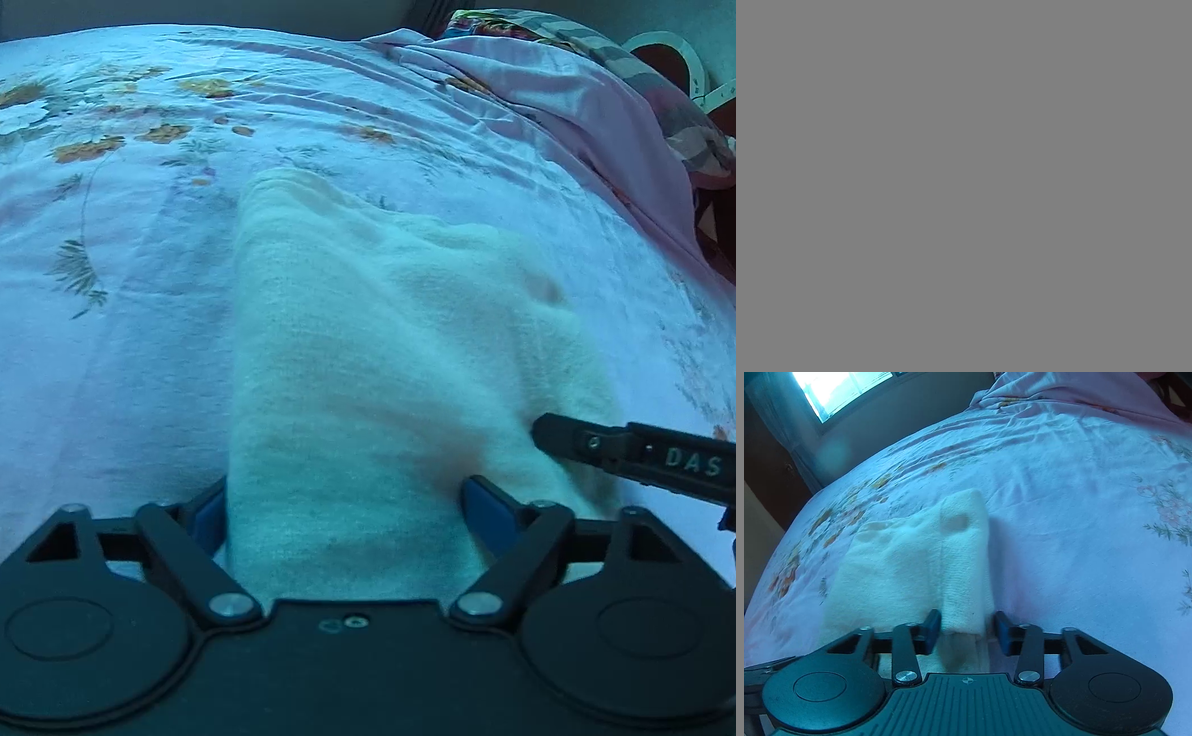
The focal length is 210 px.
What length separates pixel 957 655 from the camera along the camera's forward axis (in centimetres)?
11.8

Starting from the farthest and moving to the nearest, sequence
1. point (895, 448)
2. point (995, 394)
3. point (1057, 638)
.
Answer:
point (895, 448) > point (995, 394) > point (1057, 638)

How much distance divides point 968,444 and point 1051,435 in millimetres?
190

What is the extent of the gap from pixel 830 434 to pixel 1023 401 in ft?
5.71

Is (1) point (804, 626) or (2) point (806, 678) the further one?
(1) point (804, 626)

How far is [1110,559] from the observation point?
0.481ft

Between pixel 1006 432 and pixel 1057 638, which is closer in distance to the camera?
pixel 1057 638

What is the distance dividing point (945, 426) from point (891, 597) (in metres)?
0.72

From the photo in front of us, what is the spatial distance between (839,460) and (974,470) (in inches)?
72.22

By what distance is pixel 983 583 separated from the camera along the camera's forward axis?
13.6 centimetres

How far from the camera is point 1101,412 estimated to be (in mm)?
329

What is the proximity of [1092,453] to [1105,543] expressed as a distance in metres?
0.19

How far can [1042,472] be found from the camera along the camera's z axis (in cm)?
25.1

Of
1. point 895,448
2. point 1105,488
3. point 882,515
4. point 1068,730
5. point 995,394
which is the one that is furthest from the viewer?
point 895,448

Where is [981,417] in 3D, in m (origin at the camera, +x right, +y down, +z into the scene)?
(0.045, -0.485, 0.561)

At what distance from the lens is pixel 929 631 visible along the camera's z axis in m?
0.10

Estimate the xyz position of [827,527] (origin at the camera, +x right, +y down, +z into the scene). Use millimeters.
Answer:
(-365, -99, 452)

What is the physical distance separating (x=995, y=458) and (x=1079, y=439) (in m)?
0.16

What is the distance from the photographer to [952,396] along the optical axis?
4.102ft

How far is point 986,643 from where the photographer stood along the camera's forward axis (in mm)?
121

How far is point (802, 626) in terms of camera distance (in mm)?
240

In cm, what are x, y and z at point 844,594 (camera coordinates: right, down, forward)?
(-12.1, 2.8, 17.8)

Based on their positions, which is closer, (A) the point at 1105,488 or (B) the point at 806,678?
(B) the point at 806,678
